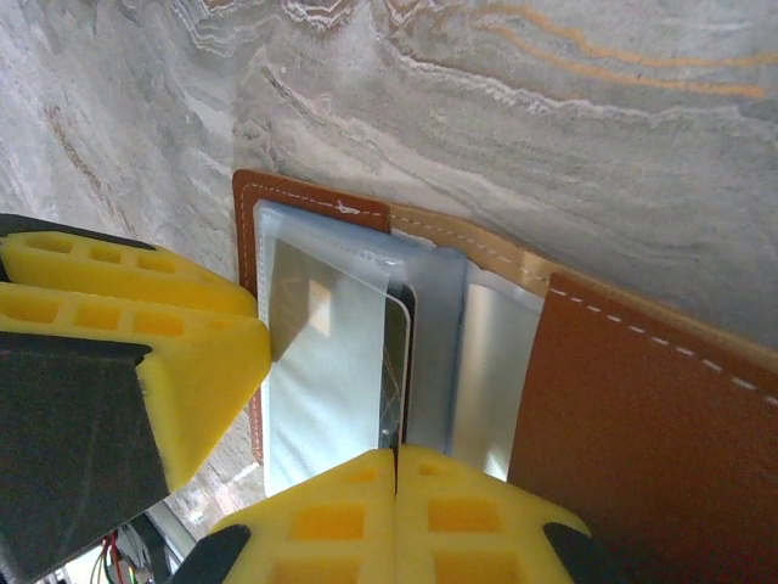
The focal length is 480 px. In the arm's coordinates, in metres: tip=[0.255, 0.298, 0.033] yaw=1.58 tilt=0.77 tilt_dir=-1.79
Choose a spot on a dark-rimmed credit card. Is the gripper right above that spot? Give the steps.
Dark-rimmed credit card: pixel (395, 366)
Spot straight below the gripper: (434, 446)
Gap right in the image ~ -0.001 m
Gap up in the image ~ 0.021 m
Image right, in the arm's axes = (cos(yaw), sin(yaw)) = (cos(1.58), sin(1.58)) = (-0.009, 1.000)
Image up, in the arm's axes = (-sin(yaw), cos(yaw)) = (-1.000, -0.009)
Move = gap right * image right + gap up * image up = -0.001 * (-0.009, 1.000) + 0.021 * (-1.000, -0.009) = (-0.021, -0.001) m
New position = tip + move = (0.255, 0.298) + (-0.021, -0.001) = (0.234, 0.297) m
Distance to move = sqrt((-0.021)**2 + (-0.001)**2) = 0.021 m
Lined up (within 0.02 m)? 0.021 >= 0.02, so no
